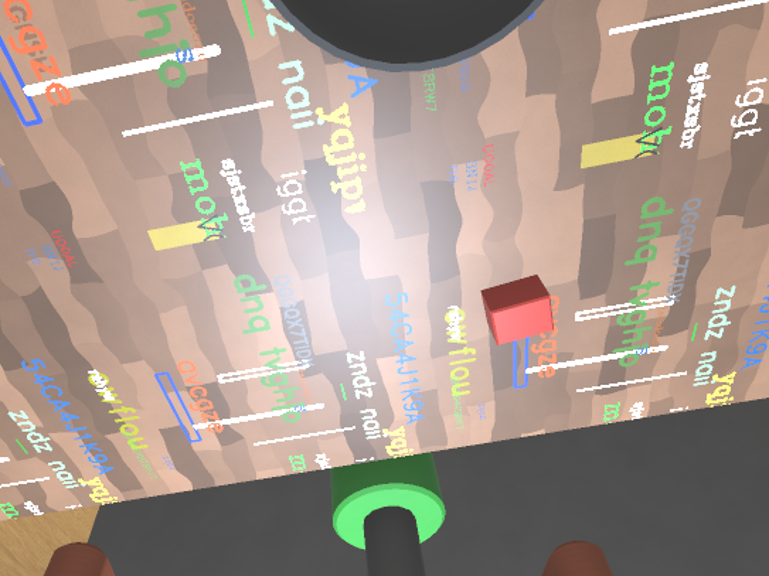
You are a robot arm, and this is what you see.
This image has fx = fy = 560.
> Moving forward 100 mm along where it's aimed, does the hand stay short of the block? Write 1 for yes and 0 for no.
1
> In this picture, the block is left of the gripper or right? Tell me briefly.
Confirmed: right.
> Is point (139, 154) within a radius of 100 mm around the gripper fingertips? Write 1 for yes and 0 for no.
0
> Identify whether point (446, 160) is left or right of the gripper in the image. Tell me briefly.
Hmm, right.
> Measure how far point (714, 320) is from the gripper's fingertips. Tell me briefly.
About 344 mm from point (714, 320).
> How far forward, along the gripper's axis, is point (446, 160) from the tips of the jaws? Tell me briefly.
About 210 mm.
